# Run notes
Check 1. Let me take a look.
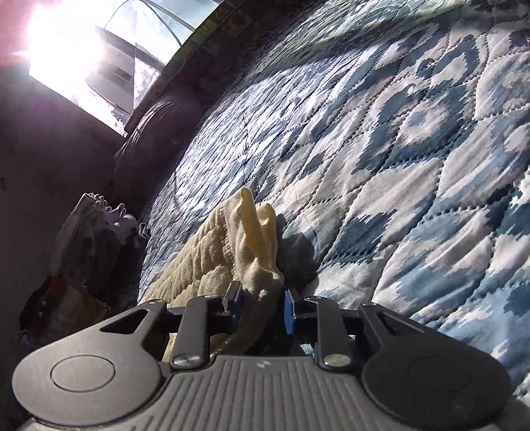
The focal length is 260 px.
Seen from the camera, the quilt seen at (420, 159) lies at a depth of 118 mm.
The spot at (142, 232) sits 634 mm from the camera.
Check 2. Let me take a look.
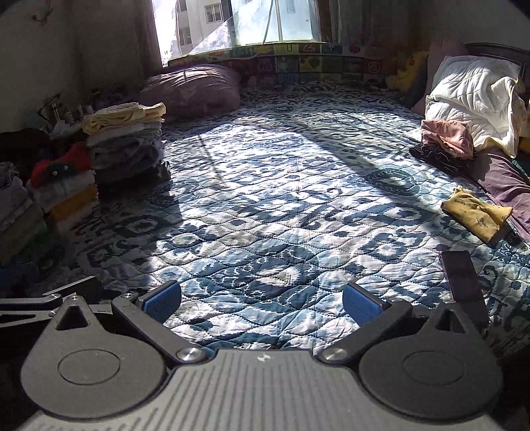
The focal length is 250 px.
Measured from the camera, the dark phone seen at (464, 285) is 307 mm away.
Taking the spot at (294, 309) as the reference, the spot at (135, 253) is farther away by 121 mm.
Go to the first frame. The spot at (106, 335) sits 57 mm from the camera.
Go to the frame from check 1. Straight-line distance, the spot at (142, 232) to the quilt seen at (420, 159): 666 mm.
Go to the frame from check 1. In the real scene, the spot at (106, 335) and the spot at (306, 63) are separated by 461 mm, point to point.
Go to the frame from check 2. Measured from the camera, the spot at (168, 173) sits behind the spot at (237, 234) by 247 mm.
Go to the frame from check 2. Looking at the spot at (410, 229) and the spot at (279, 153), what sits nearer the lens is the spot at (410, 229).
